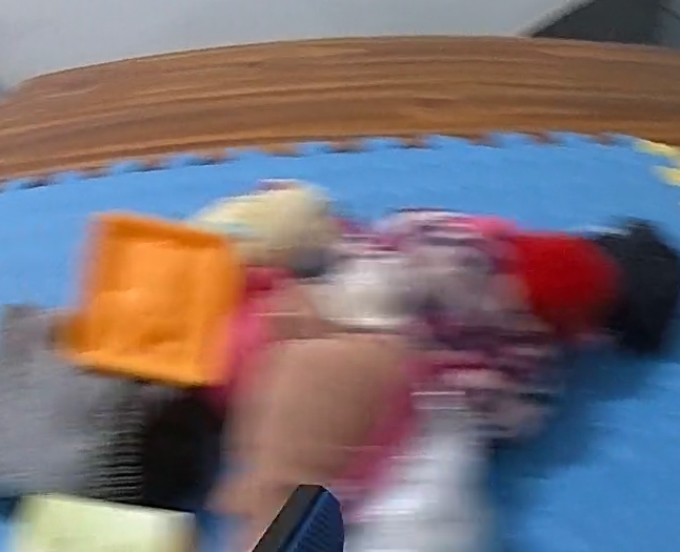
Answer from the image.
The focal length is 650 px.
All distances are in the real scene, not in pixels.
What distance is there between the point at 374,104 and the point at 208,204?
Roughly 22.1 centimetres.

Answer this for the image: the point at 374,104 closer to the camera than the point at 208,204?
No.

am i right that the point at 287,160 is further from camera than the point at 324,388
Yes.

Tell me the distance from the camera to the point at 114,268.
Roughly 22.6 centimetres.

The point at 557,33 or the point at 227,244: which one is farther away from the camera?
The point at 557,33.

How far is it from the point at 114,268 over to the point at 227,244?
Roughly 4.3 centimetres.

